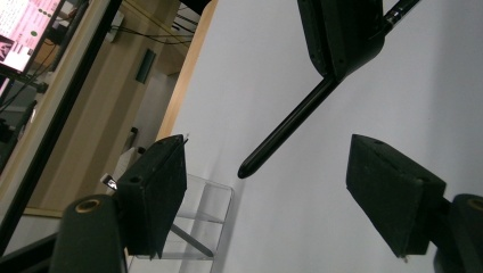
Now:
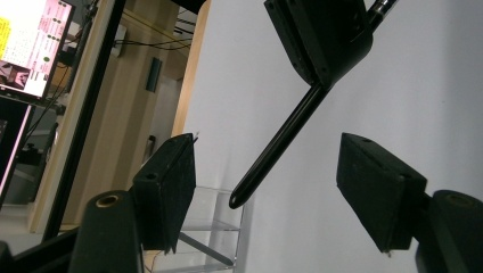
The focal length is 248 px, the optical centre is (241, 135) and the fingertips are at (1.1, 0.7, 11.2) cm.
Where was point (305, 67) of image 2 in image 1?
[322, 59]
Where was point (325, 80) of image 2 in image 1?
[339, 71]
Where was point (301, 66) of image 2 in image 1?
[318, 58]
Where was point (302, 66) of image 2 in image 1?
[319, 58]
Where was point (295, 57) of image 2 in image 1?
[315, 49]
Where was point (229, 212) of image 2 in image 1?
[215, 203]
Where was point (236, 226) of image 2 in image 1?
[220, 219]
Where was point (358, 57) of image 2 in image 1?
[370, 55]
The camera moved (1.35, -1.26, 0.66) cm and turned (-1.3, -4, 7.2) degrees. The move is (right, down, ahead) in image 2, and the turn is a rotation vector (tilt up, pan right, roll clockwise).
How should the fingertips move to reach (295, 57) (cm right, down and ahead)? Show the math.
Match in image 1: (315, 49)
Lens distortion: small
Corrected for the turn = (315, 49) rotated by (1.3, 4, -7.2) degrees = (323, 31)
Shift in x = 323 − 295 = 28 px
Pixels from centre = 323 − 241 = 82 px
Depth = (focal length × move right − pixels from centre × move ahead) ÷ shift = (248 × 1.35 − 82 × 0.66) ÷ 28 = (334.8 − 54.12) ÷ 28 = 280.68 ÷ 28 = 10.0 cm
Right of the camera = (x − centre x) × depth ÷ focal length = (295 − 241) × 10.0 ÷ 248 = 2.2 cm
Down from the camera = (y − centre y) × depth ÷ focal length = (57 − 135) × 10.0 ÷ 248 = -3.1 cm
Offset = (right, down, depth) − fingertips = (2.2, -3.1, 10.0) − (1.1, 0.7, 11.2) = (1.1, -3.8, -1.2) cm
Between the fingers? no
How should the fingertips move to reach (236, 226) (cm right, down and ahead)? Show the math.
Match in image 1: (220, 219)
Lens distortion: small
Corrected for the turn = (220, 219) rotated by (1.3, 4, -7.2) degrees = (248, 213)
Shift in y = 213 − 226 = -13 px
Pixels from centre = 213 − 135 = 78 px
Depth = (focal length × move down − pixels from centre × move ahead) ÷ shift = (248 × (-1.26) − 78 × 0.66) ÷ (-13) = (-312.48 − 51.48) ÷ (-13) = -363.96 ÷ (-13) = 28.0 cm
Right of the camera = (x − centre x) × depth ÷ focal length = (236 − 241) × 28.0 ÷ 248 = -0.6 cm
Down from the camera = (y − centre y) × depth ÷ focal length = (226 − 135) × 28.0 ÷ 248 = 10.3 cm
Offset = (right, down, depth) − fingertips = (-0.6, 10.3, 28.0) − (1.1, 0.7, 11.2) = (-1.7, 9.6, 16.8) cm
Between the fingers? no
